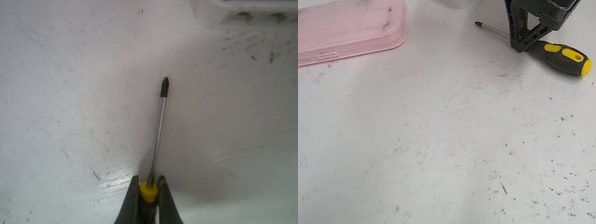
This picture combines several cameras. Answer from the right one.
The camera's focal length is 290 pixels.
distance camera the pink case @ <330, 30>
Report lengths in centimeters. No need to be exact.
About 38 cm.

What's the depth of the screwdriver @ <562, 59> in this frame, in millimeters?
About 291 mm.

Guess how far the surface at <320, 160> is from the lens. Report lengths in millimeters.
About 314 mm.

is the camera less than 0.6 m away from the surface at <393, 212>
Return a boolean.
True

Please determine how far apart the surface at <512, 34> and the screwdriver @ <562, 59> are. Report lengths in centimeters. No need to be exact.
About 6 cm.

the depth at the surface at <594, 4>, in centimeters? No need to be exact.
About 35 cm.

